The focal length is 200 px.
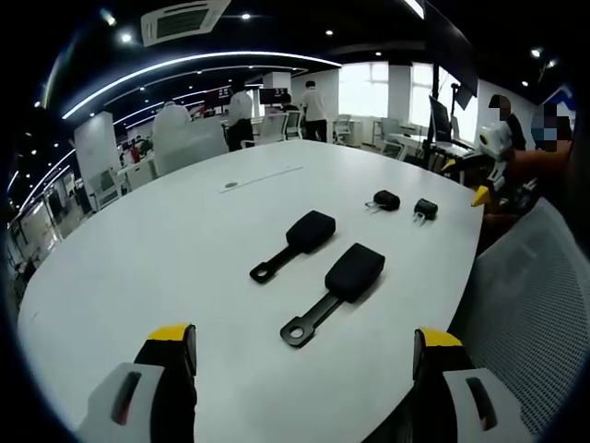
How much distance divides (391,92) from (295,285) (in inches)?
177.85

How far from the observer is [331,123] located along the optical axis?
332.2 centimetres

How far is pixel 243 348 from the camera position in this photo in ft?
0.580

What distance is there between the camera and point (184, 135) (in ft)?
2.843

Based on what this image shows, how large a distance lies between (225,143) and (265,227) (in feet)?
3.178

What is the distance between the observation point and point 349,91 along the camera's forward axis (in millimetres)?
3731

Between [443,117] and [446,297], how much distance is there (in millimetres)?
1156

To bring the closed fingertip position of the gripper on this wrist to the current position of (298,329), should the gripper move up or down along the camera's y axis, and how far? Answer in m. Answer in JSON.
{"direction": "down", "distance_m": 0.045}

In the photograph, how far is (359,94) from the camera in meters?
3.610

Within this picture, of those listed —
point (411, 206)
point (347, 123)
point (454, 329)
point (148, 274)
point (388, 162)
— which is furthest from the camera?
point (347, 123)

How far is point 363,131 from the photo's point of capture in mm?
3945

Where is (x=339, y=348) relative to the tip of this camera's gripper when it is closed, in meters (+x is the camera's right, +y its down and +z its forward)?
(0.033, 0.060, 0.061)

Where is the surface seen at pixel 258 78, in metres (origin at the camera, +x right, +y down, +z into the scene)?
(-1.465, -4.923, 4.633)

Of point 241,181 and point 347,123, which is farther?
point 347,123

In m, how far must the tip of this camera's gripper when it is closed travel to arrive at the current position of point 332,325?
0.099

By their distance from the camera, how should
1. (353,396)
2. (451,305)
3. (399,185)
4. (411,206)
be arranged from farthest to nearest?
1. (399,185)
2. (411,206)
3. (451,305)
4. (353,396)

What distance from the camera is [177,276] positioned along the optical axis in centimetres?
25.5

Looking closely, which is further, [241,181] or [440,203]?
[241,181]

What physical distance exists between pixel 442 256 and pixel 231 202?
0.453 meters

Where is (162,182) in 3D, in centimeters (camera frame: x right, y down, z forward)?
(-59.5, -21.8, 64.1)

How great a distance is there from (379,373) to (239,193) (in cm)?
47.6

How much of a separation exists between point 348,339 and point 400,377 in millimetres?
74

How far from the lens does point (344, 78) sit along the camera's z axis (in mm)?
3652

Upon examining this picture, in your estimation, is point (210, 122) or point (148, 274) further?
point (210, 122)

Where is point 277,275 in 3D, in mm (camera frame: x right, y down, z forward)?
(-38, 56, 261)

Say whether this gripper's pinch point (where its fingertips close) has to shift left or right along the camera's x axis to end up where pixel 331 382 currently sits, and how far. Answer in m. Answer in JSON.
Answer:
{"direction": "right", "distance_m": 0.022}

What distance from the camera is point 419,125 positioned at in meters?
2.978
